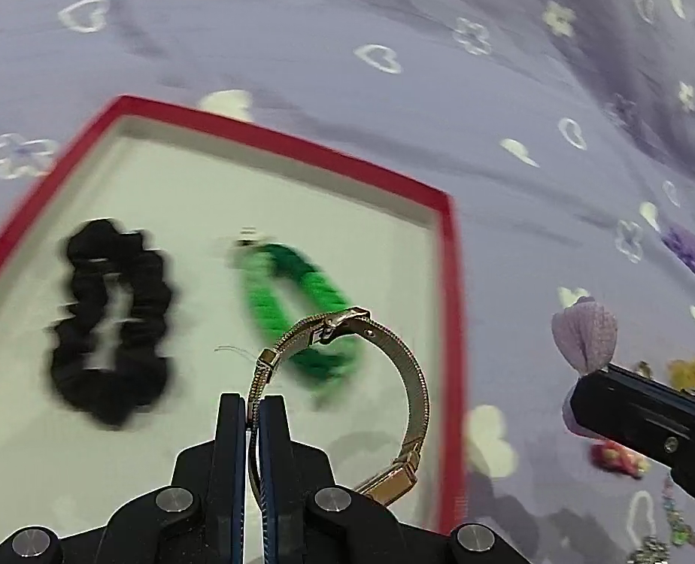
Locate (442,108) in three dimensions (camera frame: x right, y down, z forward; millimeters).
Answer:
(83, -141, 362)

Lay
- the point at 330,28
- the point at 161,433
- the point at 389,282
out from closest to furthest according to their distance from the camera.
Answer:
the point at 161,433
the point at 389,282
the point at 330,28

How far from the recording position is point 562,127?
1.486 ft

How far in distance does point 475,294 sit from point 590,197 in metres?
0.215

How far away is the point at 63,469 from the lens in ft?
0.455

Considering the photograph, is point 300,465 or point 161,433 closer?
point 300,465

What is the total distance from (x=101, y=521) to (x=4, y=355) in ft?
0.267

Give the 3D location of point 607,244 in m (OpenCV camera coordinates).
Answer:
(0.234, -0.033, 0.366)

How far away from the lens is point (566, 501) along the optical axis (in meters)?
0.210

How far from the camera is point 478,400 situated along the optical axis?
228 mm

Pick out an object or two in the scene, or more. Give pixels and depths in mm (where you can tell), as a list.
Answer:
- gold mesh-band watch [391, 391]
- purple hair tie [587, 335]
- green hair tie [301, 308]
- red-rimmed white tray [451, 278]: 244 mm
- black scrunchie [113, 323]: 169 mm

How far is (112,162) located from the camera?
0.235 metres

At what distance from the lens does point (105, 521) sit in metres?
0.135

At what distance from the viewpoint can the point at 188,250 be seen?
8.68 inches

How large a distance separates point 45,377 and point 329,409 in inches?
4.78

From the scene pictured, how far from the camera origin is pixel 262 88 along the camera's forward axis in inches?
12.23

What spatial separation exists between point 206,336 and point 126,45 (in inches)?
9.11

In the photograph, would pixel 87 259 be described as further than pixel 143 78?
No
